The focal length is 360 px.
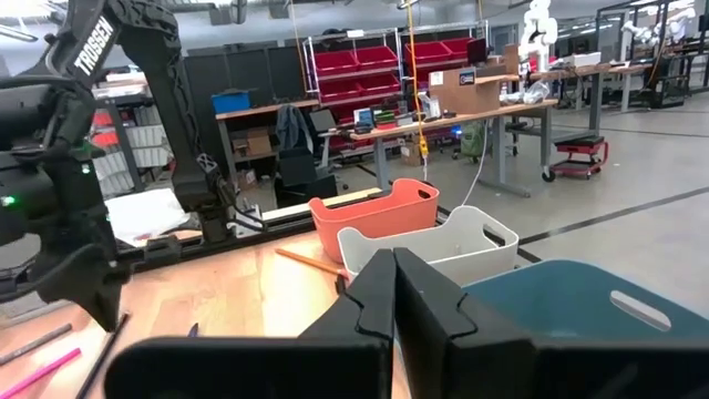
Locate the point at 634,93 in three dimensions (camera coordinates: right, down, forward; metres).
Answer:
(4.128, -1.596, 5.268)

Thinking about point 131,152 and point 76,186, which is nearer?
point 76,186

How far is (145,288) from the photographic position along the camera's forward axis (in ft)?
1.861

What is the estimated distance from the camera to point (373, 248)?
493 mm

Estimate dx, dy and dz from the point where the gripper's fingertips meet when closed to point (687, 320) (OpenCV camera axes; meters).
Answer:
(0.228, 0.068, 0.147)

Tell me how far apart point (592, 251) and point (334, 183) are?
1.787 meters

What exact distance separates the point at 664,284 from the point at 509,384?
2.233 meters

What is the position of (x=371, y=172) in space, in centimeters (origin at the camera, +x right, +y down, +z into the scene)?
(17.1, -31.6, 394.0)

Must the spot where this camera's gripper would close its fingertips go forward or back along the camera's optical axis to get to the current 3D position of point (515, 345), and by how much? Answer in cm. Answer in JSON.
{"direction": "back", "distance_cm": 7.0}

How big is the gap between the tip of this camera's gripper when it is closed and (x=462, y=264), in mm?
286

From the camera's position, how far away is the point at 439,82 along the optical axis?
2728 mm

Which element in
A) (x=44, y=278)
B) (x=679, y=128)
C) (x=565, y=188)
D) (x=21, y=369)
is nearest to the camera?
(x=44, y=278)

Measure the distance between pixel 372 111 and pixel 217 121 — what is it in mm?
2016

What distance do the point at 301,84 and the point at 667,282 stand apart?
3.623 meters

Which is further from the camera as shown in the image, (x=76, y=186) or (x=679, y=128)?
(x=679, y=128)

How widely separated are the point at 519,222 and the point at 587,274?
7.889 ft

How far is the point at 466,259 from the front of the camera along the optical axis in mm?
372

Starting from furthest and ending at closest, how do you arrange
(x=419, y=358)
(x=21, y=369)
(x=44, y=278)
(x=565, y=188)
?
(x=565, y=188) > (x=21, y=369) > (x=44, y=278) > (x=419, y=358)

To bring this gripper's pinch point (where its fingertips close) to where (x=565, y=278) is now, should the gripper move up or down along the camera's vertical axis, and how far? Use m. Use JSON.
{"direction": "down", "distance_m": 0.055}

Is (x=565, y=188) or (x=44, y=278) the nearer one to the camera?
(x=44, y=278)

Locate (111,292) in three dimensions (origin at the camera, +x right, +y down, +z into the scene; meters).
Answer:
(-0.278, 0.103, 0.403)

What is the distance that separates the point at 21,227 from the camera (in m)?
0.311

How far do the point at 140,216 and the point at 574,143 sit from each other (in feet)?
11.533

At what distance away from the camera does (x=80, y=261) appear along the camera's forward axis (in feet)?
1.138

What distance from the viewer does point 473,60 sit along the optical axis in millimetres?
3853

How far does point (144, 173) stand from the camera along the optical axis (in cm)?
248.8

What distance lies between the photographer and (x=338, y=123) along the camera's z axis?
3.732 metres
